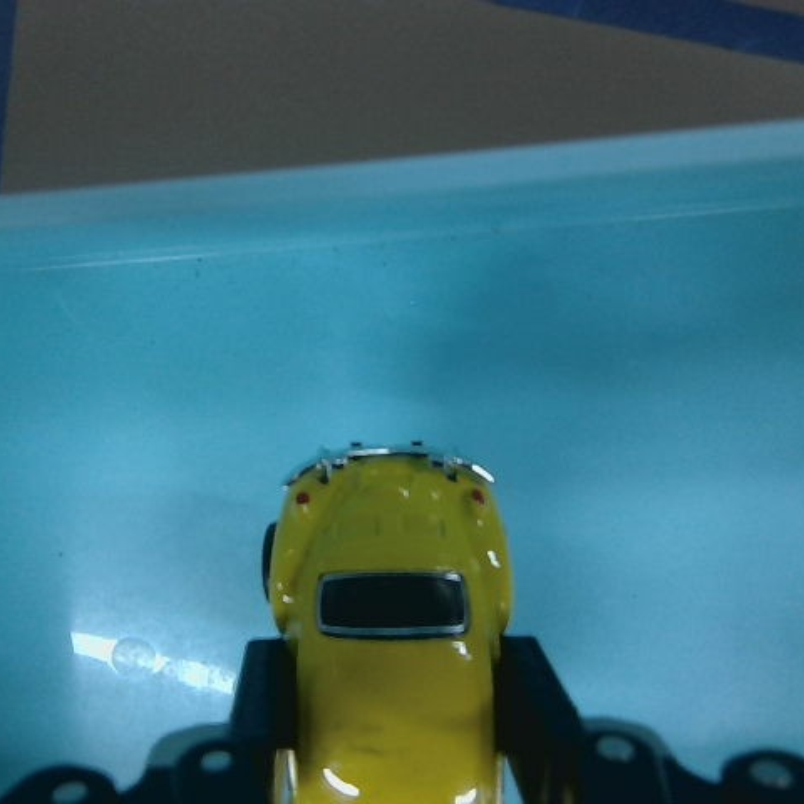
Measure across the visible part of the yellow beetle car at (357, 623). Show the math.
Physical span ≈ 4.5 cm
Opposite edges: (275, 623), (508, 623)
Span in the image = 508 − 275 = 233 px
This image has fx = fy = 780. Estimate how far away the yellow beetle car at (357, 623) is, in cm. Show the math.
Distance from the camera = focal length × physical span ÷ span in the image = 780 × 4.5 ÷ 233 = 15.1 cm
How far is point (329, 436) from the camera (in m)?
0.206
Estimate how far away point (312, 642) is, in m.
0.140
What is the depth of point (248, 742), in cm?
11.7
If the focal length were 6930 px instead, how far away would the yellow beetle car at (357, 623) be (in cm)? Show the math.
Distance from the camera = focal length × physical span ÷ span in the image = 6930 × 4.5 ÷ 233 = 133.8 cm
